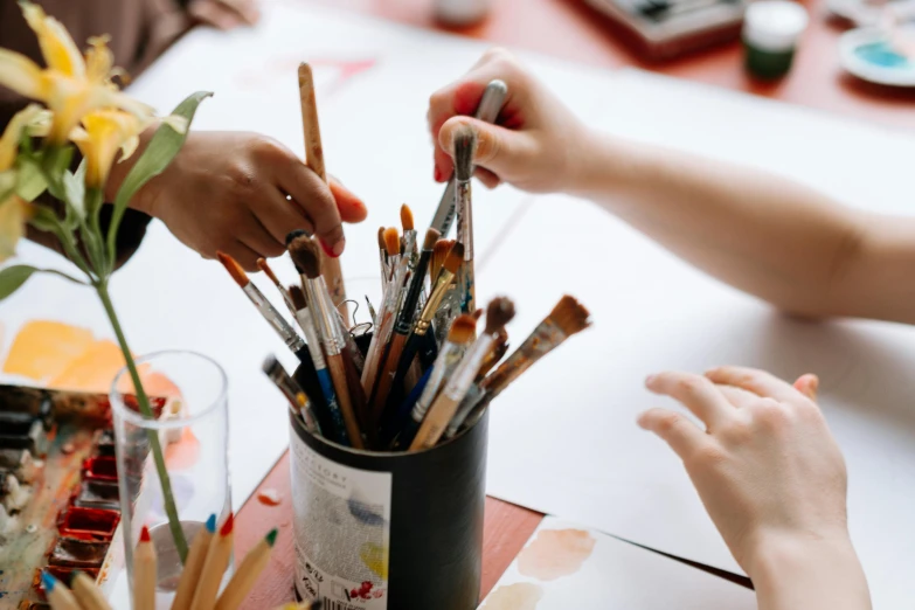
Q: Check whether the distance from the camera to the clear glass jar at 182,453 is below 20 in. Write 1 for yes and 0 for no.
A: 0
Q: Would you say the green leaf at 152,164 is behind the paintbrush at 318,168, depth-wise, from the camera's view? Write 1 for yes and 0 for no.
A: 0
Q: From where the camera sits, does the point at 302,296 lie nearer than the point at 840,313? Write 1 for yes and 0 for no.
A: 1
Q: How far off is the point at 829,208 from the point at 302,296 (inches)?
A: approx. 18.8 in
